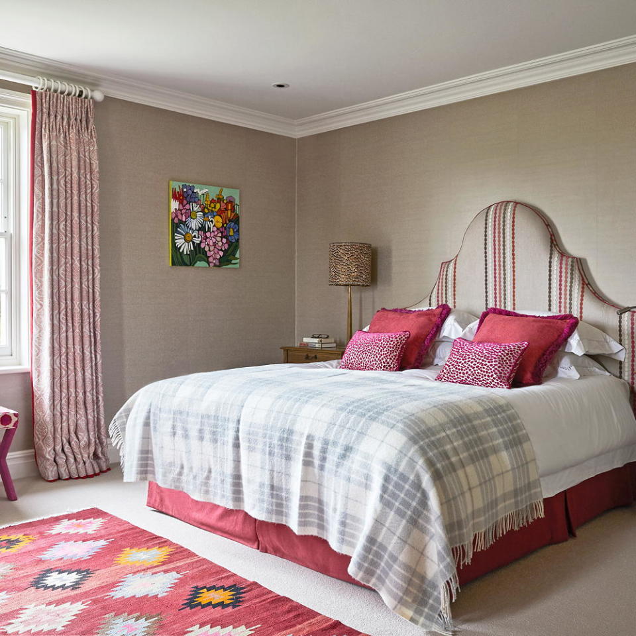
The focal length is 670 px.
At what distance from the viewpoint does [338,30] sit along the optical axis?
3.63 metres

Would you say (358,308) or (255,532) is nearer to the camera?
(255,532)

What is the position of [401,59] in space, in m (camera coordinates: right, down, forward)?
(0.51, -1.58, 4.09)

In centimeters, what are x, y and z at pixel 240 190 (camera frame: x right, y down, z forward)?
(-61, -101, 532)

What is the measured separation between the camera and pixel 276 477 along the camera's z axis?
9.25 feet

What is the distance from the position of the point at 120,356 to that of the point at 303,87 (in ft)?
7.40

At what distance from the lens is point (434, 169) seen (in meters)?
4.80

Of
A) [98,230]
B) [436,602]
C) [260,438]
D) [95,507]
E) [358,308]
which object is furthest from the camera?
[358,308]

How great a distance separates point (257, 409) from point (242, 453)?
0.20 m

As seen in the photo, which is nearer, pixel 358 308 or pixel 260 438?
pixel 260 438

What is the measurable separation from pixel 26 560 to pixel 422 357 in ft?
7.93

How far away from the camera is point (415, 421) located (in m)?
2.56

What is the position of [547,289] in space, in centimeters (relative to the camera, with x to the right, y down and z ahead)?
(141, -18, 412)

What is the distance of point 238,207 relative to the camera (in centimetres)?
529

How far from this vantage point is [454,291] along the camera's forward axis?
459cm

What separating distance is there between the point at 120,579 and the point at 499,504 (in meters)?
1.54

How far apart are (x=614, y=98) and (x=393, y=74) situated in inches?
53.4

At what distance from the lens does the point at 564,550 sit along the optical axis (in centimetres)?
303

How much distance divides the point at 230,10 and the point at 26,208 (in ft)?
6.43

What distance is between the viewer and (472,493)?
2498 millimetres

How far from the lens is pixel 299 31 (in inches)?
144

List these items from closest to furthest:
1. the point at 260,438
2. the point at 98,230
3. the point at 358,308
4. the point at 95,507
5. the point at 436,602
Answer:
the point at 436,602
the point at 260,438
the point at 95,507
the point at 98,230
the point at 358,308
